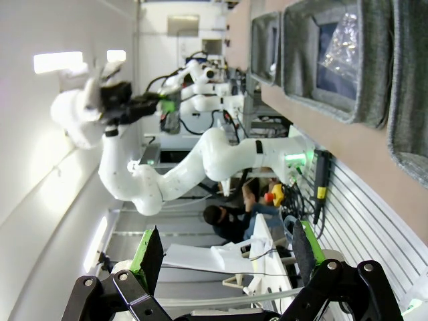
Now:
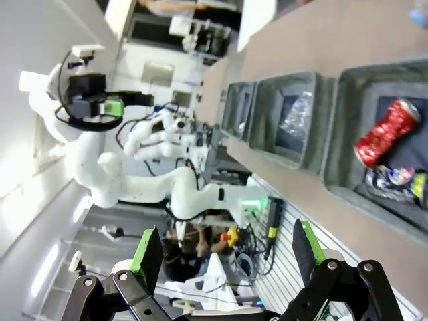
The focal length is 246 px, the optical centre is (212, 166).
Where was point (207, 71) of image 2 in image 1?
[231, 14]
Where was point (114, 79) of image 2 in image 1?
[139, 40]
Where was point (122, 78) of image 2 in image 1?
[146, 37]
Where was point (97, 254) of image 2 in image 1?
[148, 217]
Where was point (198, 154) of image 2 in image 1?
[233, 104]
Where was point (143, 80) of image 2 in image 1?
[169, 34]
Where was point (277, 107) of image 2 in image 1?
[313, 39]
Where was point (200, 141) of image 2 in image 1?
[235, 88]
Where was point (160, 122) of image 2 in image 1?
[188, 74]
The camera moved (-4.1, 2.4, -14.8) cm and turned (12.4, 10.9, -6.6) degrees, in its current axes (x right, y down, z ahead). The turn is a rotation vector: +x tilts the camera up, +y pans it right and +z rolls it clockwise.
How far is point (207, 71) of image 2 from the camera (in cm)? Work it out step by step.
In image 1: (231, 14)
Lens distortion: too large to triangulate
Estimated depth ≈ 248.1 cm
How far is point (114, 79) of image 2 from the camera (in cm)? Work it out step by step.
In image 1: (139, 40)
Lens distortion: too large to triangulate
Estimated depth ≈ 525.9 cm
